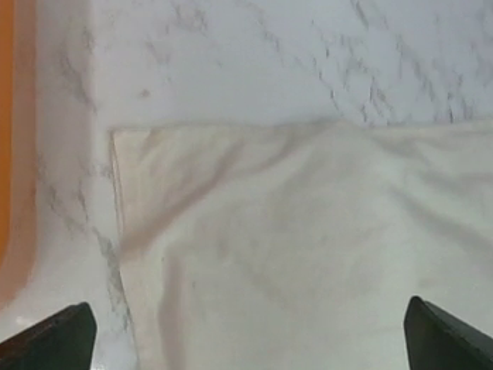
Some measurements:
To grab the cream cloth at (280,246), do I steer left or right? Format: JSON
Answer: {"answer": "right"}
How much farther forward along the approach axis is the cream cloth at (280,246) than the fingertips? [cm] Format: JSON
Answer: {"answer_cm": 23.3}
